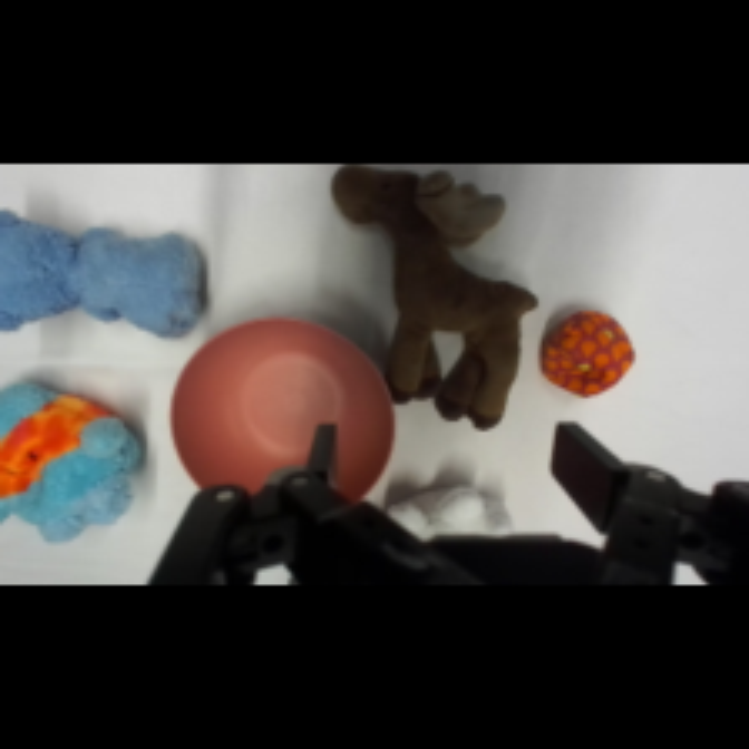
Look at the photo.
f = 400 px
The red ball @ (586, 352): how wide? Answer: 7 centimeters
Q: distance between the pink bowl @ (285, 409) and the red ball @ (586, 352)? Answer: 26 centimeters
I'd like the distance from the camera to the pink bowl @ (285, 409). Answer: 37 centimeters
